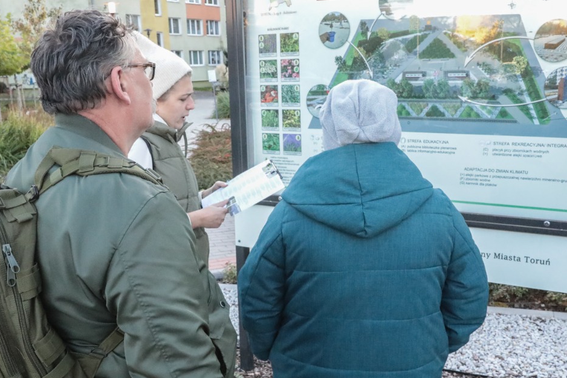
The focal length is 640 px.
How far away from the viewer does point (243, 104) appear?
159 inches

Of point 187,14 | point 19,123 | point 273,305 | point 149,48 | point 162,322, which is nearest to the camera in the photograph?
point 162,322

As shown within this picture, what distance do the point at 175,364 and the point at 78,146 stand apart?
0.60 meters

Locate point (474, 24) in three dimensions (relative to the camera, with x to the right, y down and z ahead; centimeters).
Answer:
(95, -81, 323)

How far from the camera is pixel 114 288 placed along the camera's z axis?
1.44 m

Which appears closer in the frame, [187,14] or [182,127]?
[182,127]

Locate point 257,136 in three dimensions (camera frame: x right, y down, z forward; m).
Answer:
(-0.17, -0.33, 4.08)

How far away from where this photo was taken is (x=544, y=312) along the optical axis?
17.5 feet

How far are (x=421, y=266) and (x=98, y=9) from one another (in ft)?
3.87

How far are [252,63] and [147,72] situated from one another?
225 centimetres

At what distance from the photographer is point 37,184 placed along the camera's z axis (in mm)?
1537

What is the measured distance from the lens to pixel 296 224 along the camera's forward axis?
6.20 feet

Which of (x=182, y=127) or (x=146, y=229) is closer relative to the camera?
(x=146, y=229)

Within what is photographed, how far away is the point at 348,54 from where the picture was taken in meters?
3.63

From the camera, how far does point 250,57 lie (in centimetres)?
398

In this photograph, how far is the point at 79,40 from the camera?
5.33 ft

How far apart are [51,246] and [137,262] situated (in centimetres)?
22

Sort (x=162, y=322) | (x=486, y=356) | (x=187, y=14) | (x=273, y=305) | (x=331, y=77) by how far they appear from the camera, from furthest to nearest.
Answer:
(x=187, y=14) > (x=486, y=356) > (x=331, y=77) > (x=273, y=305) > (x=162, y=322)

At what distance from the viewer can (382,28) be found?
3487 millimetres

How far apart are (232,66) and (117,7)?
47.0m

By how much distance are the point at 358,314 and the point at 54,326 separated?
0.85m

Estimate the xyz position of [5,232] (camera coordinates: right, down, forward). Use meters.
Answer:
(-0.64, 0.10, 1.46)
